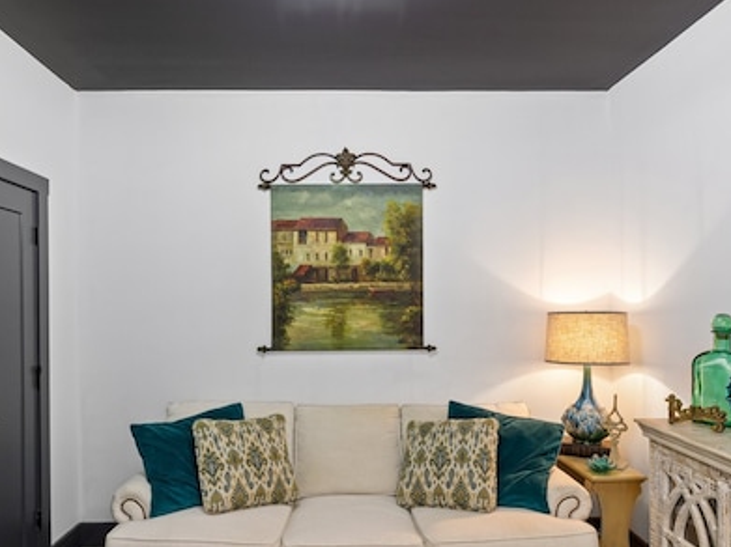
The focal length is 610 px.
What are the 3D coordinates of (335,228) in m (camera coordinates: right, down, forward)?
(-0.18, -0.26, 3.69)

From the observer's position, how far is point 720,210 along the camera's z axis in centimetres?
278

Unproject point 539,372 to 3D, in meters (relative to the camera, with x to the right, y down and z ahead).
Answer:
(1.06, 0.61, 3.71)

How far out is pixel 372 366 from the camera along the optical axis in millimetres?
3670

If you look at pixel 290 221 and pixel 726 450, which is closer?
pixel 726 450

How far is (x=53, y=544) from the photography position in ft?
10.5

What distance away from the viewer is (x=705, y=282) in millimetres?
2882

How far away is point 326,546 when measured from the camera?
2489 mm

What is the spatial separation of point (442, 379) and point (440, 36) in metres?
1.89

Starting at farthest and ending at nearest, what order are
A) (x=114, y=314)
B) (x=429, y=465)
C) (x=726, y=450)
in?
(x=114, y=314), (x=429, y=465), (x=726, y=450)

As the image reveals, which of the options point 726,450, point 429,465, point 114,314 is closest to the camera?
point 726,450

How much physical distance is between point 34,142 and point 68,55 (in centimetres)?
48

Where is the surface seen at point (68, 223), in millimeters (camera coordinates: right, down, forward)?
(-1723, -286, 3541)

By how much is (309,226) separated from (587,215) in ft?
5.54

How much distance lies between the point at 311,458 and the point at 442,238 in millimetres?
1510

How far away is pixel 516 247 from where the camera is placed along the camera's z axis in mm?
3747

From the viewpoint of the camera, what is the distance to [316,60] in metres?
3.28

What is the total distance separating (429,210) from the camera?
3.73 meters

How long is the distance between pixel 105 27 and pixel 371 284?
74.5 inches

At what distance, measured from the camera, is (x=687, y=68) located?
3058 millimetres

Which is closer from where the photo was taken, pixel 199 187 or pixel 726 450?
pixel 726 450

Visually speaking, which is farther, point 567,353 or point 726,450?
point 567,353

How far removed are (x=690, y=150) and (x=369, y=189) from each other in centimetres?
168
